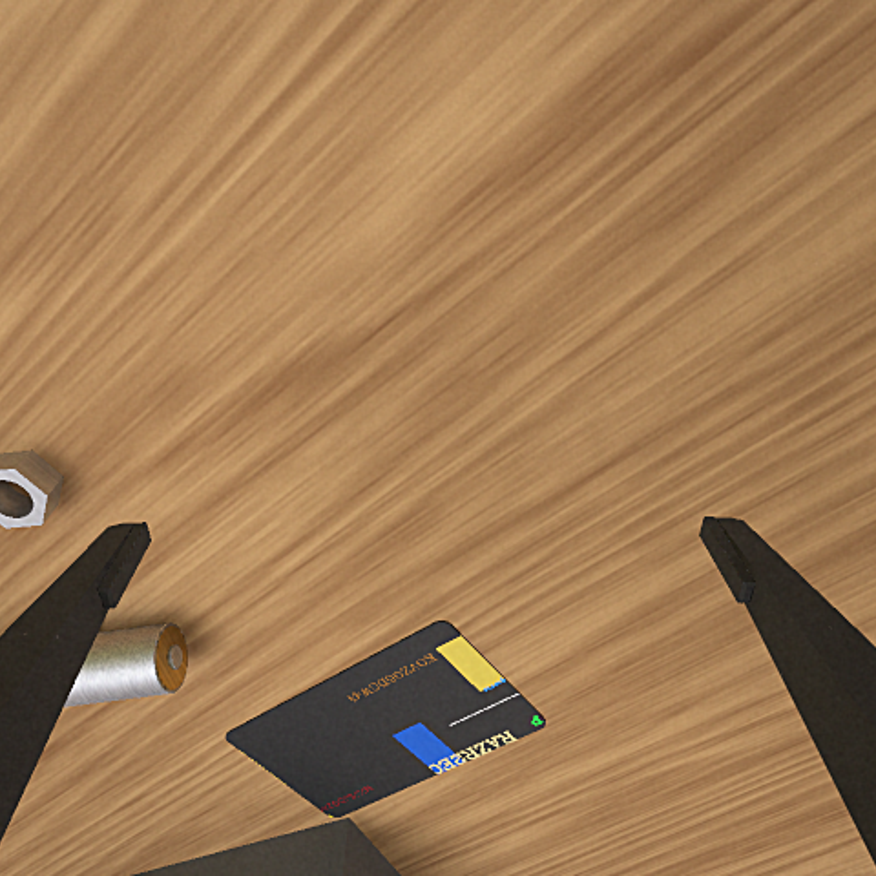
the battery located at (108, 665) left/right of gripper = left
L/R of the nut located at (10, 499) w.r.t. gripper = left
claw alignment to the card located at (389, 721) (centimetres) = left by 1 / down by 10
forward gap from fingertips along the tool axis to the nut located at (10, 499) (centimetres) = 4
